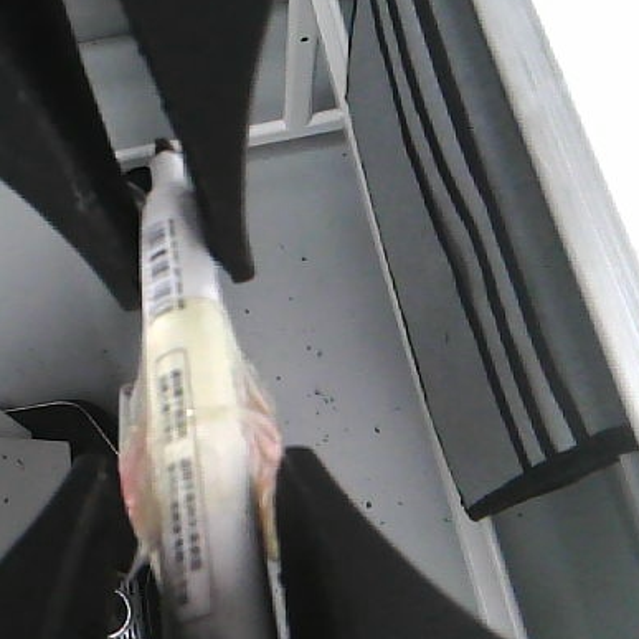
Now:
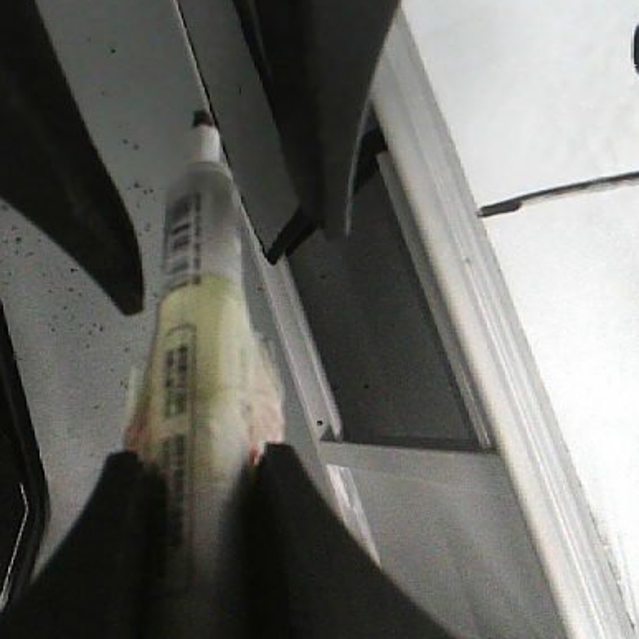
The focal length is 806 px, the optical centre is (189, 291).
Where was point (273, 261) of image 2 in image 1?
[475, 518]
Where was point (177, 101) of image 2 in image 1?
[364, 311]
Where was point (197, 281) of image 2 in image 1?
moved
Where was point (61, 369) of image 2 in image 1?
hidden
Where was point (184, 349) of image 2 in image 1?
moved
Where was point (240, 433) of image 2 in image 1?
moved
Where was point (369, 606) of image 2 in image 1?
on the gripper
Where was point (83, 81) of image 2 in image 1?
[271, 286]
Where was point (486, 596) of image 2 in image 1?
out of view
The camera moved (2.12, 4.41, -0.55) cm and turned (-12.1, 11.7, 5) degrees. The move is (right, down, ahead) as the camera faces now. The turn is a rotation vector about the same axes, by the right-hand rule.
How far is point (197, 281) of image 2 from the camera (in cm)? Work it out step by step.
In image 1: it moved, so can't triangulate
Depth ~ 13.5 cm
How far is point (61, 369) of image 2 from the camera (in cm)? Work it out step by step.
In image 1: hidden, so can't triangulate
Depth ~ 108.0 cm
